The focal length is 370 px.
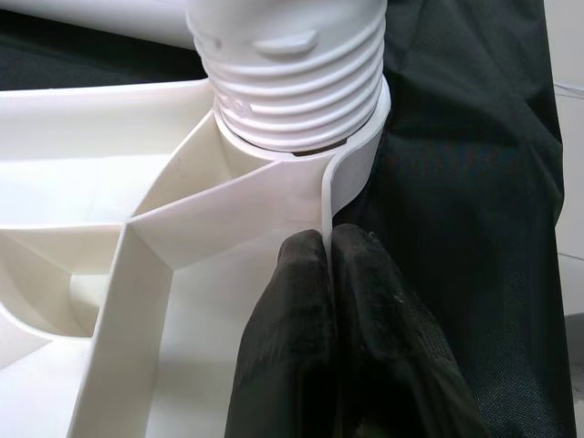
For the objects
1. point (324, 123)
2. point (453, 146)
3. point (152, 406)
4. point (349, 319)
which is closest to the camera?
point (349, 319)

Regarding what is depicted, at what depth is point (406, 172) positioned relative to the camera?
15.2cm

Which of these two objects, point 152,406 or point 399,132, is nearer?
point 152,406

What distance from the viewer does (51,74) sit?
7.03 inches

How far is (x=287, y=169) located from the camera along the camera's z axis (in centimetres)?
11.4

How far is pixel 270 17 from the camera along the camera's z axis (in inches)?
2.91

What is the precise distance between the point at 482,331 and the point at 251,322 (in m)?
0.09

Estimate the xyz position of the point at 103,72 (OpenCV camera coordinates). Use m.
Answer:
(-0.091, -0.069, 0.172)

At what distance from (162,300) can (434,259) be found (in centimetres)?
10.0

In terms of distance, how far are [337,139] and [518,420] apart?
9.7cm

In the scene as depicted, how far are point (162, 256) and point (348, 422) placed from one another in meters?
0.10

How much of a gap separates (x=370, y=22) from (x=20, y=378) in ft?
0.54

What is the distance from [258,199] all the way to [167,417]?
0.08 meters

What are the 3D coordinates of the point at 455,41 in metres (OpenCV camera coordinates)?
(0.084, -0.093, 0.191)

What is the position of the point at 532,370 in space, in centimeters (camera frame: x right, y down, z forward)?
(7.3, 4.7, 11.3)

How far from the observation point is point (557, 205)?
0.465 feet

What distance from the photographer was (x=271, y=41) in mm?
76

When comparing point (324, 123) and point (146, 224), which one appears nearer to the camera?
point (324, 123)

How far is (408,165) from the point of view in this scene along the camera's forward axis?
153mm

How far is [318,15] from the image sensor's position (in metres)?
0.07

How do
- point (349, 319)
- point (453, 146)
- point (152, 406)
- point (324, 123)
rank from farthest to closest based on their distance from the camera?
point (453, 146) > point (152, 406) > point (324, 123) > point (349, 319)

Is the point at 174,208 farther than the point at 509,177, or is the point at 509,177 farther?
the point at 509,177

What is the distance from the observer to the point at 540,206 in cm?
14.3
